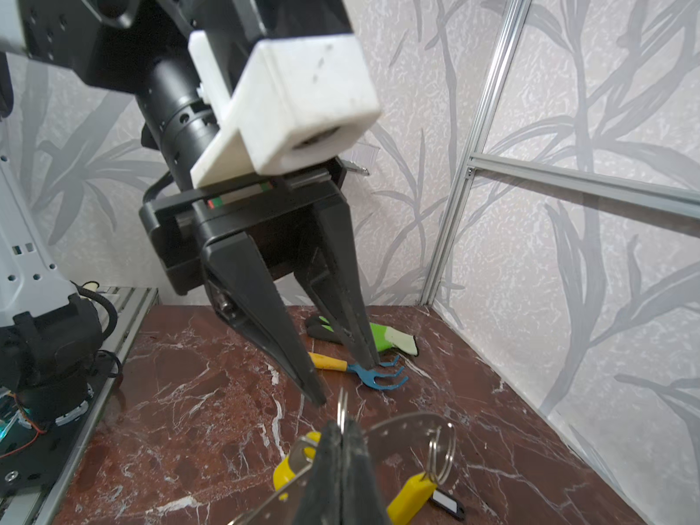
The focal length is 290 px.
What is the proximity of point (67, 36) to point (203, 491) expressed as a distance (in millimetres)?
404

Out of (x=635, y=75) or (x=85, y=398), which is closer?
(x=85, y=398)

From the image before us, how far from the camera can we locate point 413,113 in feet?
2.324

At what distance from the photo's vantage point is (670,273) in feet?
1.466

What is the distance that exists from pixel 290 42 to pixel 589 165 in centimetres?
65.9

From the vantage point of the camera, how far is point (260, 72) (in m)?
0.069

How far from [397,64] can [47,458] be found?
0.831 m

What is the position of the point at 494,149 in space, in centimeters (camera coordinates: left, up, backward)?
(-34.7, 25.4, -73.2)

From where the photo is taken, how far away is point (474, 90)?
734mm

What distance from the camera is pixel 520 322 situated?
65.3 centimetres

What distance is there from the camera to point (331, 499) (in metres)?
0.063

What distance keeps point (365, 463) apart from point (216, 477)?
37.7cm

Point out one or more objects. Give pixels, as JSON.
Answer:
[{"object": "yellow-tag key", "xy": [409, 495]}]

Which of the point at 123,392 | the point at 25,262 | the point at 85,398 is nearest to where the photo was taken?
the point at 25,262

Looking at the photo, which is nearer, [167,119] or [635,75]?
[167,119]

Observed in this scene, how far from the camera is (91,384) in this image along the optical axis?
408 mm

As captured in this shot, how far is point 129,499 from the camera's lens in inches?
12.15

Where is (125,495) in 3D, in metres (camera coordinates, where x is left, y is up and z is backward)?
(0.247, -0.240, -0.311)
